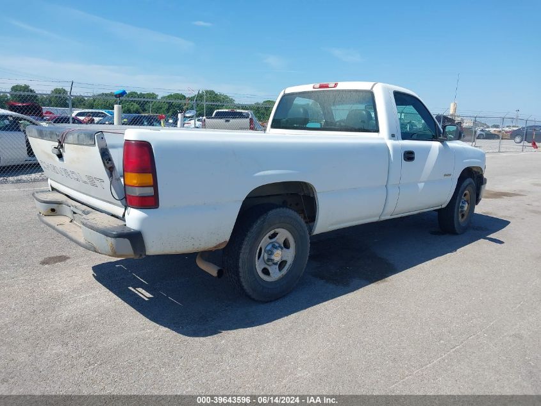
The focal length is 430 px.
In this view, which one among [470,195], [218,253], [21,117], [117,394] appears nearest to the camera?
[117,394]

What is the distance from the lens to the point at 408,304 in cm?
383

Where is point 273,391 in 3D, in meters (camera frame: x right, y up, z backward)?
(0.02, -1.13, -2.59)

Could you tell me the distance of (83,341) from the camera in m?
3.04

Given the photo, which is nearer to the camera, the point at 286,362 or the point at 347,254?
the point at 286,362

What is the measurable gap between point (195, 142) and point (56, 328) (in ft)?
5.67

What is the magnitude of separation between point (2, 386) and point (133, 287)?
151cm

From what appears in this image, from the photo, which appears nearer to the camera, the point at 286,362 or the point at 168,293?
the point at 286,362

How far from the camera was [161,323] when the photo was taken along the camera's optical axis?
3.34 meters

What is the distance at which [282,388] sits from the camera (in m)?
2.62

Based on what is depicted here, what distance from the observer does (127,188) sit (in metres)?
2.97

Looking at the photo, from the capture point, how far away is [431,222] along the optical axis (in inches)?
278

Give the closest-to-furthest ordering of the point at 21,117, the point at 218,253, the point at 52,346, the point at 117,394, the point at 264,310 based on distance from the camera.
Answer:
the point at 117,394, the point at 52,346, the point at 264,310, the point at 218,253, the point at 21,117

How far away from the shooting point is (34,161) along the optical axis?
10941 millimetres

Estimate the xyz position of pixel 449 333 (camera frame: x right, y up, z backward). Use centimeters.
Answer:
(139, -101, -335)

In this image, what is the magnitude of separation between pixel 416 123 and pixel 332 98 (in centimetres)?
109

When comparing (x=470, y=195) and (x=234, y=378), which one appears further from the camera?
(x=470, y=195)

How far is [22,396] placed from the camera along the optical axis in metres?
2.45

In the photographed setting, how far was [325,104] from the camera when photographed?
17.6ft

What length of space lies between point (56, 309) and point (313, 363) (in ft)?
6.95

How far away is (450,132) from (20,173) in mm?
9925

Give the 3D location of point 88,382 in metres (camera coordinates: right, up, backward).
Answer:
(-1.09, -1.08, -2.60)

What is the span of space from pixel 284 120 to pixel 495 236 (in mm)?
3538
